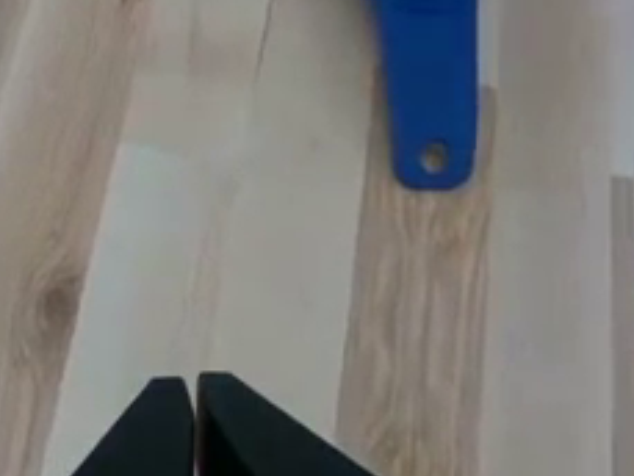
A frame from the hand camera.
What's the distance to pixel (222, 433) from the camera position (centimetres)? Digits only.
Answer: 8.8
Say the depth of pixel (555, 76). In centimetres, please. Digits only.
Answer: 36.7
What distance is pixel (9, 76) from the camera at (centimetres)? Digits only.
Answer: 30.4
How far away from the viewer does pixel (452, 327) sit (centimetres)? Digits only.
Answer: 31.3
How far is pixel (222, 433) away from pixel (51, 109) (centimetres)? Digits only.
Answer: 24.1
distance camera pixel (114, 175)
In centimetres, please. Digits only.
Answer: 30.1
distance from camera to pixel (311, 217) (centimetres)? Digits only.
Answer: 31.5
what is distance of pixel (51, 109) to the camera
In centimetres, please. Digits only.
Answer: 30.4
